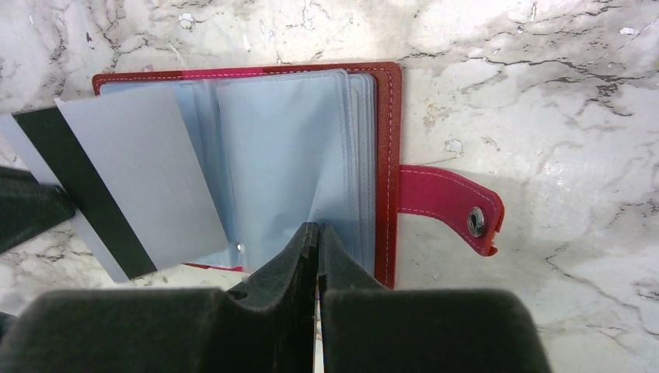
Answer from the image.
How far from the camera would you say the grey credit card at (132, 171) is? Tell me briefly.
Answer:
Looks like 12.9 centimeters.
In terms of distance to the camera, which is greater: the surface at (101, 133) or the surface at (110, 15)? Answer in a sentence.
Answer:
It's the surface at (110, 15).
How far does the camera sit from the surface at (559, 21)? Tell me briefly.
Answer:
Around 11.1 centimeters.
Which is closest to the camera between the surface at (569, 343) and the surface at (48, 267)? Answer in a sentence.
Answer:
The nearer one is the surface at (569, 343).
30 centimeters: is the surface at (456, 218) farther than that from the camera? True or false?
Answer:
False
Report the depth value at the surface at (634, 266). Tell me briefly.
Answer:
Approximately 12.6 centimeters.
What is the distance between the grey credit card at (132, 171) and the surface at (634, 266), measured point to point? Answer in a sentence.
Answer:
That's roughly 19.5 centimeters.
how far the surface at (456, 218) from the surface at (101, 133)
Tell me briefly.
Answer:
Around 13.1 centimeters.
